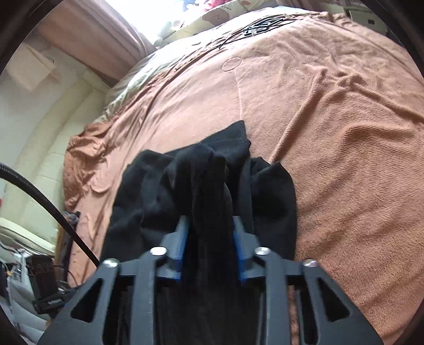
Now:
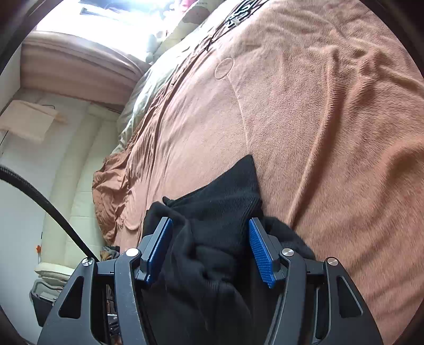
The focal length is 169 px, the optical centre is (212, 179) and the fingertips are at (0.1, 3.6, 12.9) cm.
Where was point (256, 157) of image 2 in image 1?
[247, 123]
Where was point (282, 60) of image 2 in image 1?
[282, 68]
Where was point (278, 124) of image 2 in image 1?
[268, 105]
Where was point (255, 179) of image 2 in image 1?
[244, 136]
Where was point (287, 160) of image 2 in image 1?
[272, 126]
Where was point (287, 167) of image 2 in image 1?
[271, 130]
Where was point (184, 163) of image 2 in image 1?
[175, 129]
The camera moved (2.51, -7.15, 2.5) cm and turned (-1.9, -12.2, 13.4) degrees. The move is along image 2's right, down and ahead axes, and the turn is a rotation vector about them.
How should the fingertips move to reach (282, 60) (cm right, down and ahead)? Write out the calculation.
Match in image 1: (282, 68)
Lens distortion: too large to triangulate
Depth by eye ≈ 17.3 cm
Right of the camera ≈ 9.5 cm
Down from the camera ≈ -16.2 cm
Offset = (right, down, depth) - fingertips = (9.5, -16.2, 17.3) - (0.1, 3.6, 12.9) = (9.4, -19.8, 4.4) cm
If I closed now, would that point be between the fingertips? no
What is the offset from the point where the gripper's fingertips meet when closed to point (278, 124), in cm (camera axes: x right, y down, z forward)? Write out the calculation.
Match in image 1: (268, 105)
Lens distortion: too large to triangulate
Depth by eye ≈ 15.9 cm
Right of the camera ≈ 6.9 cm
Down from the camera ≈ -5.8 cm
Offset = (right, down, depth) - fingertips = (6.9, -5.8, 15.9) - (0.1, 3.6, 12.9) = (6.8, -9.4, 3.0) cm
If I closed now, would that point be between the fingertips? no
